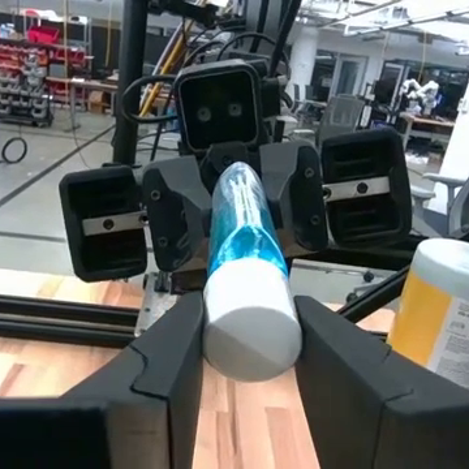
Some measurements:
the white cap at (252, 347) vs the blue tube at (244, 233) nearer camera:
the white cap
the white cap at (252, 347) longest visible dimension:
2.9 centimetres
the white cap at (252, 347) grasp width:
1.9 centimetres
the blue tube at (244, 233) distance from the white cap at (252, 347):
3.6 centimetres
